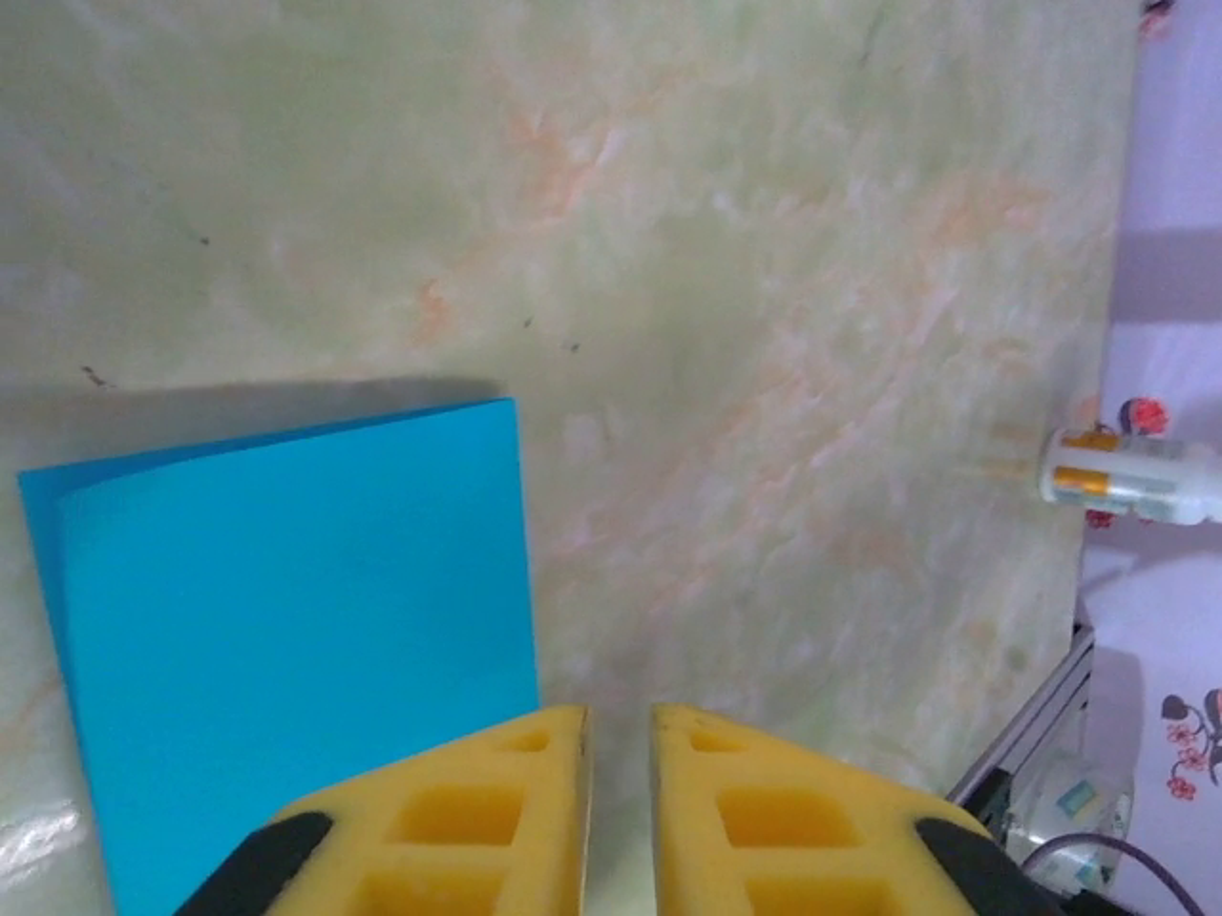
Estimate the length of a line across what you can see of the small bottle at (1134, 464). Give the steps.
Actual span ≈ 4.9 cm
Opposite edges: (1127, 513), (1139, 436)
Span in pixels = √((1139 − 1127)² + (513 − 436)²) = 78 px
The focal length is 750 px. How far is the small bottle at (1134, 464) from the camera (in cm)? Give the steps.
Distance from the camera = focal length × actual span ÷ span in pixels = 750 × 4.9 ÷ 78 = 47.1 cm
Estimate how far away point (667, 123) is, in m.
0.21
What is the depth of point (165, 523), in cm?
13.1
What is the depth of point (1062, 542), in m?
0.55
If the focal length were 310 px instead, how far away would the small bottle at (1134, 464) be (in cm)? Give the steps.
Distance from the camera = focal length × actual span ÷ span in pixels = 310 × 4.9 ÷ 78 = 19.5 cm
